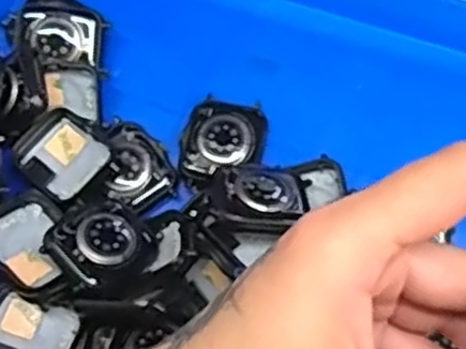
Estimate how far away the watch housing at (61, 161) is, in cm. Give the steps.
Edge pixels: (31, 185), (90, 125)
True size ≈ 3.9 cm
Apparent size = √((90 - 31)² + (185 - 125)²) = 84 px
Focal length ≈ 750 px
Distance from the camera = focal length · true size / apparent size = 750 · 3.9 / 84 = 34.8 cm
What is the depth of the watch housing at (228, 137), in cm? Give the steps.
Edge pixels: (203, 101), (203, 187)
True size ≈ 4.1 cm
Apparent size = 187 - 101 = 86 px
Distance from the camera = focal length · true size / apparent size = 750 · 4.1 / 86 = 35.8 cm
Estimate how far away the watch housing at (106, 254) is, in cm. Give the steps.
Edge pixels: (69, 209), (131, 283)
True size ≈ 4.2 cm
Apparent size = √((131 - 69)² + (283 - 209)²) = 97 px
Distance from the camera = focal length · true size / apparent size = 750 · 4.2 / 97 = 32.5 cm
